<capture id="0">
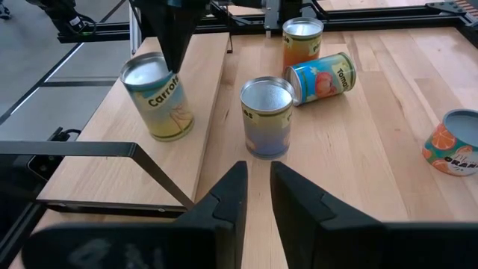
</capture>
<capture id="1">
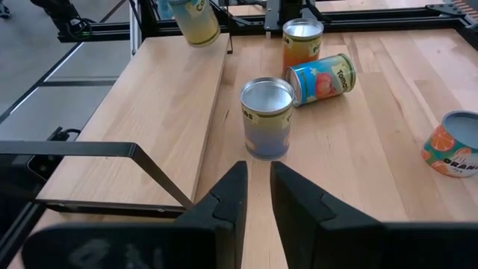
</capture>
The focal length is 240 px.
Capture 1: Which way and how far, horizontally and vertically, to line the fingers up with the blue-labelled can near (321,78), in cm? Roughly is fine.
right 12 centimetres, then up 1 centimetre
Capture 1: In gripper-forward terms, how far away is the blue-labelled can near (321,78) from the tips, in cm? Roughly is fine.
29 centimetres
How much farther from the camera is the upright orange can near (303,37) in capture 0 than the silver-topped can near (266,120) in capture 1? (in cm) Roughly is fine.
9 centimetres
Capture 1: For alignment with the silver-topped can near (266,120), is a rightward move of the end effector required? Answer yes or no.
yes
